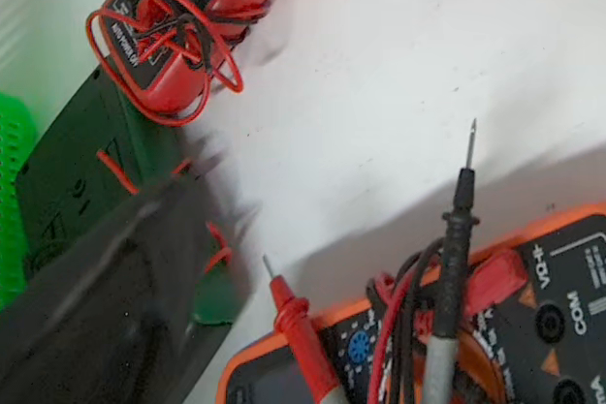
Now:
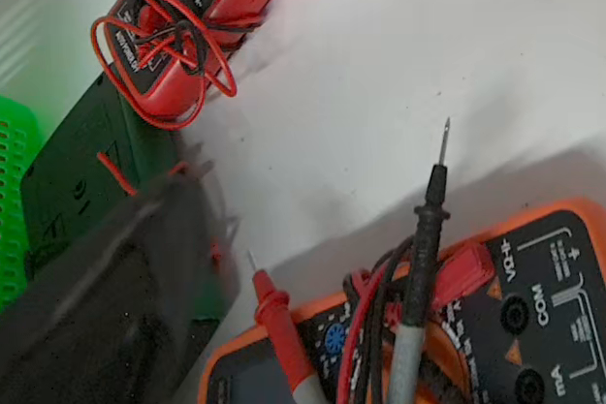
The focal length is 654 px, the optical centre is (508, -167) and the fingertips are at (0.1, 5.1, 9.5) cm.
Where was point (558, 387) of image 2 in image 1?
[598, 398]
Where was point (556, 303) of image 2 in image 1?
[593, 312]
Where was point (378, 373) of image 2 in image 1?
[409, 385]
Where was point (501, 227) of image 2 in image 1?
[532, 231]
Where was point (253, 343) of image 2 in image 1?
[272, 351]
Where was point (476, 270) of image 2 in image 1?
[508, 277]
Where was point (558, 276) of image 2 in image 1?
[594, 283]
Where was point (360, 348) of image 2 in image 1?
[388, 358]
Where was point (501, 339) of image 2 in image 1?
[536, 348]
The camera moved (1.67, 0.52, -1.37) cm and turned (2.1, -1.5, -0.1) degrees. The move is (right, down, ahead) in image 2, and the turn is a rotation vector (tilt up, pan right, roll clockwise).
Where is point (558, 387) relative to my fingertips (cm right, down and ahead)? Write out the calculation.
Match in image 1: (598, 398)
Lens distortion: small
Corrected for the turn = (598, 398) rotated by (-2.1, 1.5, 0.1) degrees = (618, 444)
Disparity in x = 618 - 558 = 60 px
Pixels from centre = 618 - 508 = 110 px
Depth = (focal length * move right - pixels from centre * move ahead) / disparity = (654 * 1.67 - 110 * (-1.37)) / 60 = (1092.18 - (-150.7)) / 60 = 1242.88 / 60 = 20.7 cm
Right of the camera ≈ 1.6 cm
Down from the camera ≈ 16.4 cm
Offset = (right, down, depth) - fingertips = (1.6, 16.4, 20.7) - (0.1, 5.1, 9.5) = (1.5, 11.3, 11.2) cm
If I closed now, would that point be between the fingertips? no
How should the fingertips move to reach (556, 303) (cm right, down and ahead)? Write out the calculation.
Match in image 1: (593, 312)
Lens distortion: small
Corrected for the turn = (593, 312) rotated by (-2.1, 1.5, 0.1) degrees = (612, 352)
Disparity in x = 612 - 556 = 56 px
Pixels from centre = 612 - 508 = 104 px
Depth = (focal length * move right - pixels from centre * move ahead) / disparity = (654 * 1.67 - 104 * (-1.37)) / 56 = (1092.18 - (-142.48)) / 56 = 1234.66 / 56 = 22.0 cm
Right of the camera ≈ 1.6 cm
Down from the camera ≈ 14.8 cm
Offset = (right, down, depth) - fingertips = (1.6, 14.8, 22.0) - (0.1, 5.1, 9.5) = (1.5, 9.7, 12.5) cm
If I closed now, would that point be between the fingertips? no
